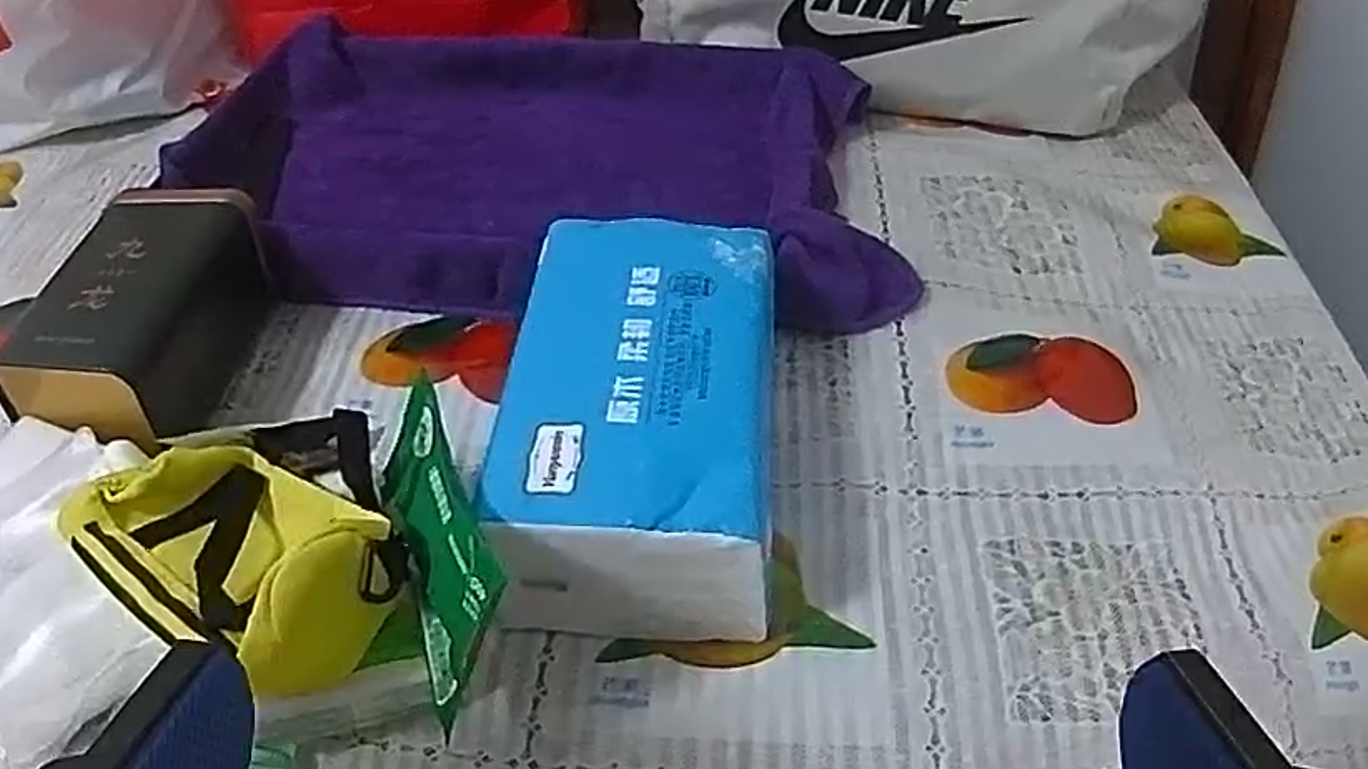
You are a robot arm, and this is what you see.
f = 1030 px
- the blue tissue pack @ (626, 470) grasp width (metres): 0.09
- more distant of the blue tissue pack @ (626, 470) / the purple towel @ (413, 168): purple towel
